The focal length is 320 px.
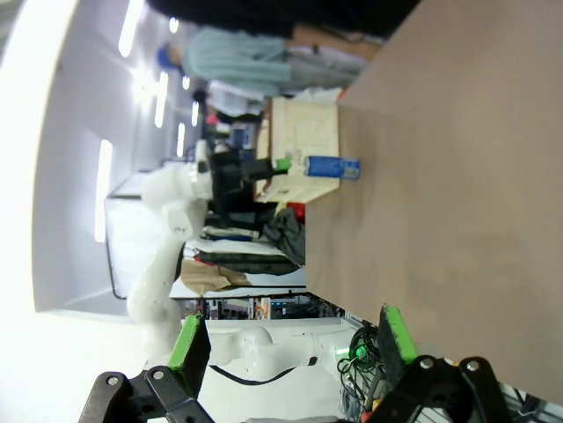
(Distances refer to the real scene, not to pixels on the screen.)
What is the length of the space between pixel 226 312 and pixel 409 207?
3120mm

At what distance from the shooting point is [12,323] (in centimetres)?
157.2

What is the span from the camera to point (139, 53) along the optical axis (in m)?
3.375

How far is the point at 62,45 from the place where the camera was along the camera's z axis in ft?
6.719

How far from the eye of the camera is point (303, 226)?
174.3 centimetres

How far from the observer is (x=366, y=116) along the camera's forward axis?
0.715m

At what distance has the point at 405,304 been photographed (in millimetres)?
542

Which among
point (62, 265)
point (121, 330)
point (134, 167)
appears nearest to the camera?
point (121, 330)

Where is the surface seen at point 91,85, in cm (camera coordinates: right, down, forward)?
(-188.5, -132.0, 263.1)

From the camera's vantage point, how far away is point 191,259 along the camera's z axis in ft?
6.305

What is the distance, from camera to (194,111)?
476.6cm

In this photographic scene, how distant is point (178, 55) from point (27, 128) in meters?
1.247

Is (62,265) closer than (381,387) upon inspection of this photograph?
No

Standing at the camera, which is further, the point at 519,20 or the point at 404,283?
the point at 404,283

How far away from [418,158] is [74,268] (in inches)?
104.37

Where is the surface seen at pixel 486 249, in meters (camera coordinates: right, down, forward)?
(0.264, 0.041, 0.357)

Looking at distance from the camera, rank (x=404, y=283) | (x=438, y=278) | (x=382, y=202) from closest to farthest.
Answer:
(x=438, y=278) → (x=404, y=283) → (x=382, y=202)

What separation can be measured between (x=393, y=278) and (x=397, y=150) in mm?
246

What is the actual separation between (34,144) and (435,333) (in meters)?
2.483

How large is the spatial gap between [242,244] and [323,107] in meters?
1.210

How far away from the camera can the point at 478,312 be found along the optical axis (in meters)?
0.360

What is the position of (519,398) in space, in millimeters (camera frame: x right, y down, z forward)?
(376, 285, 350)

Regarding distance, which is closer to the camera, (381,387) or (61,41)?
(381,387)
